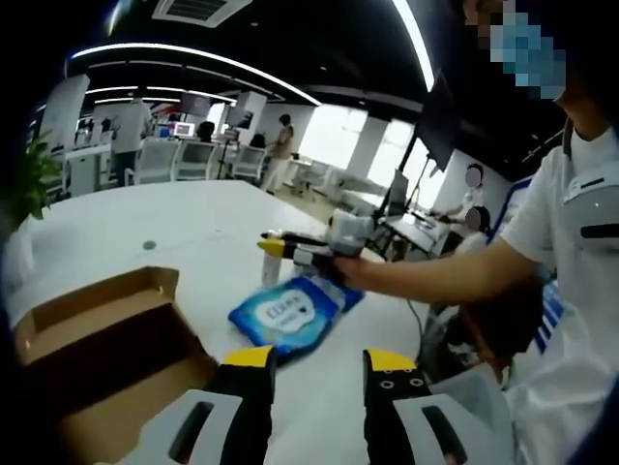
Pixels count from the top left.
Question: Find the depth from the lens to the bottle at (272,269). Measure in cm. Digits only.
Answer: 38.4

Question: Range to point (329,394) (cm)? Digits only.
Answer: 24.9

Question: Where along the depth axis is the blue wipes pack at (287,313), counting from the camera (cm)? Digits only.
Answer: 32.5

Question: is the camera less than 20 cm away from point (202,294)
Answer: nope

